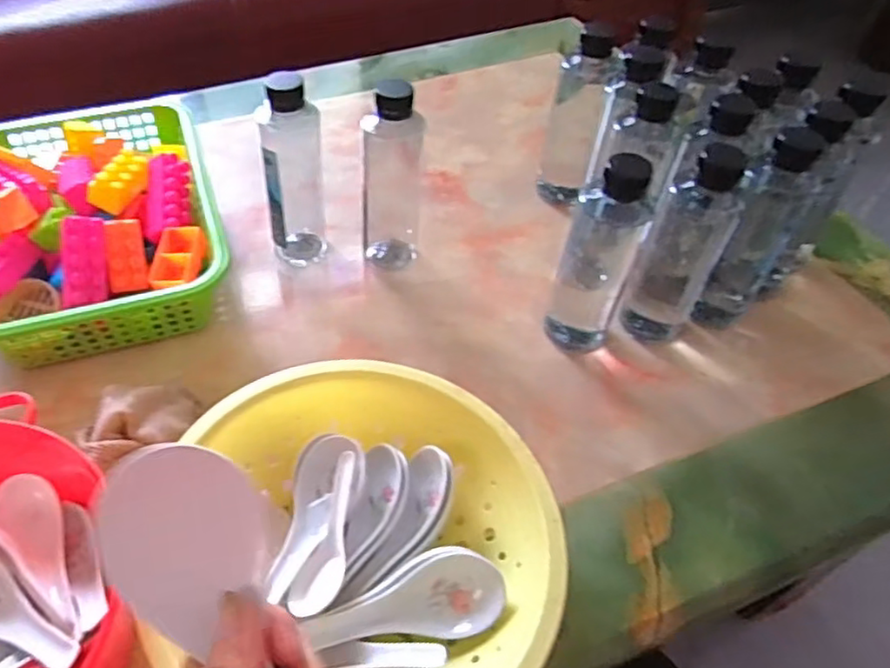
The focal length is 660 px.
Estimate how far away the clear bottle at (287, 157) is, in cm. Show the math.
Opposite edges: (282, 71), (307, 265)
Actual span ≈ 17.6 cm
Apparent span = √((307 - 282)² + (265 - 71)²) = 196 px
Distance from the camera = focal length · actual span / apparent span = 660 · 17.6 / 196 = 59.3 cm
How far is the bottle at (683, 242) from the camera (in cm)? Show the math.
Opposite edges: (728, 143), (640, 341)
Actual span ≈ 17.3 cm
Apparent span = √((728 - 640)² + (341 - 143)²) = 217 px
Distance from the camera = focal length · actual span / apparent span = 660 · 17.3 / 217 = 52.6 cm
